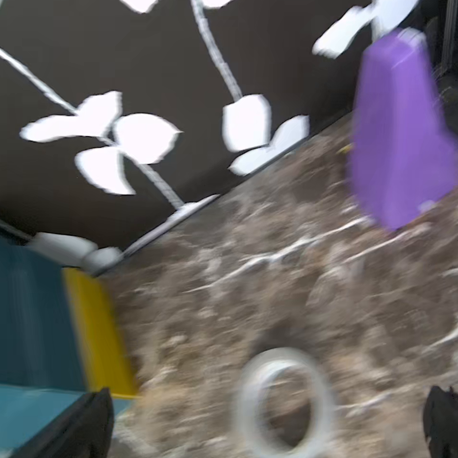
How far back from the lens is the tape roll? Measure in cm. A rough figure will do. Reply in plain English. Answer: I'd estimate 34 centimeters.
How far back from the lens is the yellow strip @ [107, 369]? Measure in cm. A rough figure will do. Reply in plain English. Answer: I'd estimate 42 centimeters.
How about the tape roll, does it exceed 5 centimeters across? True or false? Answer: True.
